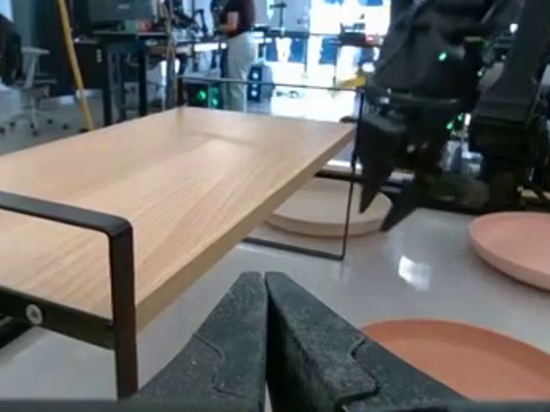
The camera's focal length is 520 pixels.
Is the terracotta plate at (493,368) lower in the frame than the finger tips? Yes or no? Yes
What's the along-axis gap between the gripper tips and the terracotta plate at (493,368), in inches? 8.5 inches
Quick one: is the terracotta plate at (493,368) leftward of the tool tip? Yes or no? No
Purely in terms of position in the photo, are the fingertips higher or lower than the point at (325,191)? Lower
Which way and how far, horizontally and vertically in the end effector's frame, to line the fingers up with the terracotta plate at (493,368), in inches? Right: 7.4 inches, down: 6.9 inches
